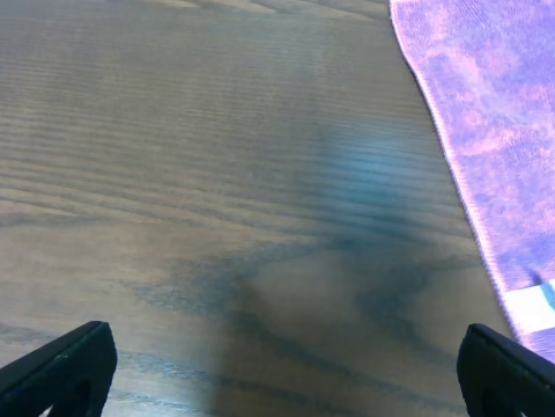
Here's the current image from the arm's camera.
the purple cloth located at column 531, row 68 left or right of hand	Right.
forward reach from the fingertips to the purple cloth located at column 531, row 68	21.6 cm.
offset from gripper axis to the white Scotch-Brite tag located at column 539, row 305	13.5 cm right, then 5.9 cm down.
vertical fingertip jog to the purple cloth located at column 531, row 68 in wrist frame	4.5 cm up.
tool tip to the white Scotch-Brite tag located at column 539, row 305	16.9 cm.
